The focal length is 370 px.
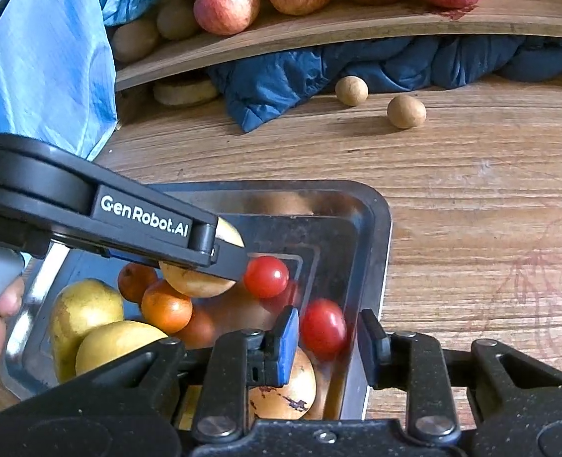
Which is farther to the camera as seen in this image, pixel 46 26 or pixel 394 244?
pixel 46 26

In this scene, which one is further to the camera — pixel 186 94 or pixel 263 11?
pixel 186 94

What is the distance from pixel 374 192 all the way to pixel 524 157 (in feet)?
0.377

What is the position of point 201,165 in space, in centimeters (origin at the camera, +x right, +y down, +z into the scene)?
(-7.2, -5.6, 32.5)

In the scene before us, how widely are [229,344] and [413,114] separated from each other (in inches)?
9.01

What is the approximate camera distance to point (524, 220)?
18.9 cm

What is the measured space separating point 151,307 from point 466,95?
29.3 cm

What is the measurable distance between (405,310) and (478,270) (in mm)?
47

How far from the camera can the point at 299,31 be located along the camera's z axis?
29.3cm

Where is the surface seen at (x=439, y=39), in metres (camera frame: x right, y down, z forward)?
(0.132, -0.165, 0.270)

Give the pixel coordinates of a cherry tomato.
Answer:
(322, 326)

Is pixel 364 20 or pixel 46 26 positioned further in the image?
pixel 46 26

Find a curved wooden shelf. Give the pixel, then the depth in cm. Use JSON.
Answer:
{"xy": [545, 11], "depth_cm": 21.6}

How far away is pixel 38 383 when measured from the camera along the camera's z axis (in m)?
0.230

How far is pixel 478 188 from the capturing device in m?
0.215

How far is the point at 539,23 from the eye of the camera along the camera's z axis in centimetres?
20.8

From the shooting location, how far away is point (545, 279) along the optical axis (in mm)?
163

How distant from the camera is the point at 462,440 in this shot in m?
0.049

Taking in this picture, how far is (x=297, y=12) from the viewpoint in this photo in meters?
0.304
